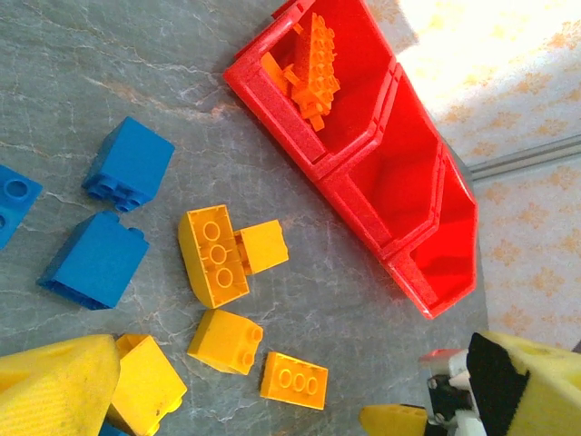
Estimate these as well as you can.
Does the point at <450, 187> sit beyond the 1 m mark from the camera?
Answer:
No.
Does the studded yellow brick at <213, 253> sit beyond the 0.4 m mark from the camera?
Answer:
No.
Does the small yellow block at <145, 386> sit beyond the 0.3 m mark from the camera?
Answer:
No.
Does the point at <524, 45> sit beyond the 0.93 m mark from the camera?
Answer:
No.
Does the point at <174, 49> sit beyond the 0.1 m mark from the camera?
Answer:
Yes.
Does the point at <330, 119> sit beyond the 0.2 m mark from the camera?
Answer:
Yes.
